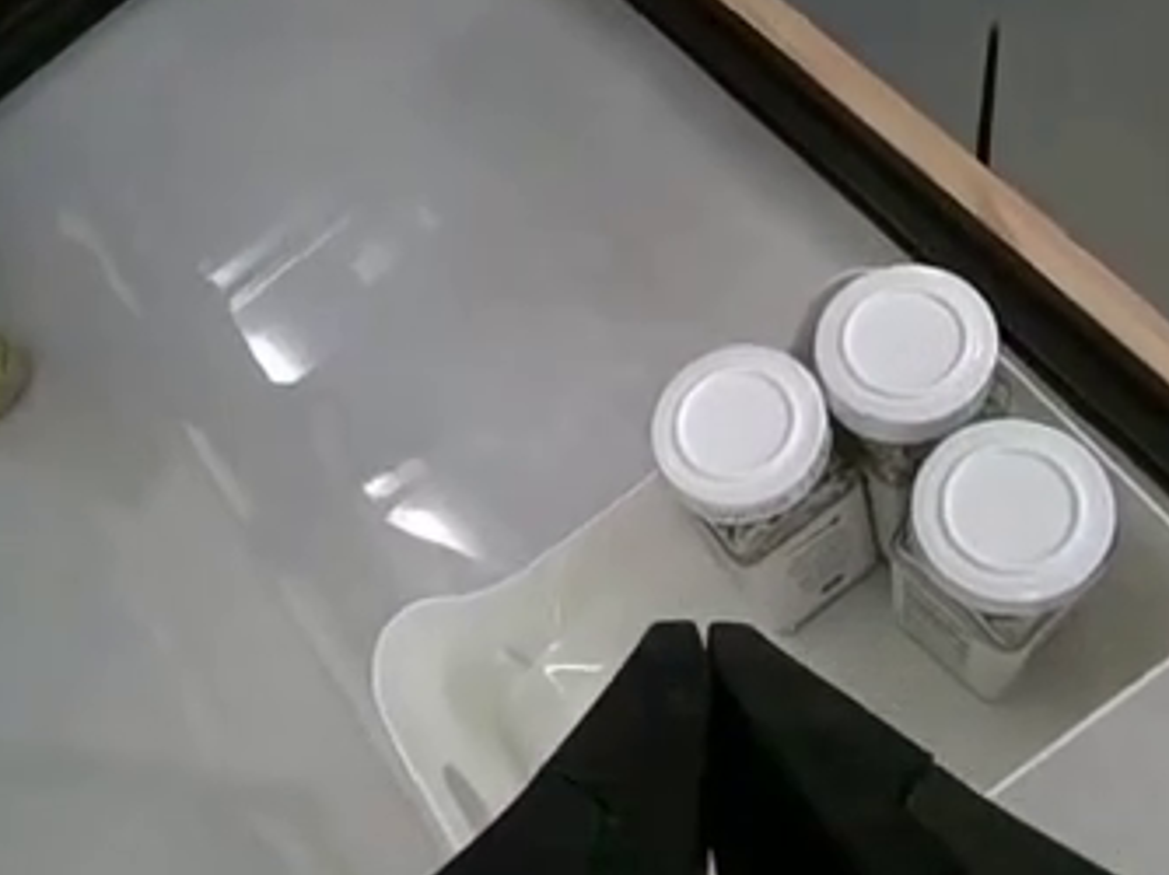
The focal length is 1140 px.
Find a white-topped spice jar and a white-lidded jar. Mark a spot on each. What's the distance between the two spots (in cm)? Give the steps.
White-topped spice jar: pixel (908, 327), depth ≈ 29.1 cm
White-lidded jar: pixel (1009, 540), depth ≈ 26.5 cm
Difference across the image ≈ 5.6 cm
Depth difference = 29.1 - 26.5 = 2.6 cm
Total distance = sqrt(difference across the image^2 + depth difference^2) = sqrt(5.6^2 + 2.6^2) = 6.2 cm
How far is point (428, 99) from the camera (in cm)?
51.8
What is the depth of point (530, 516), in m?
0.43
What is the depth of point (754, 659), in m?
0.10
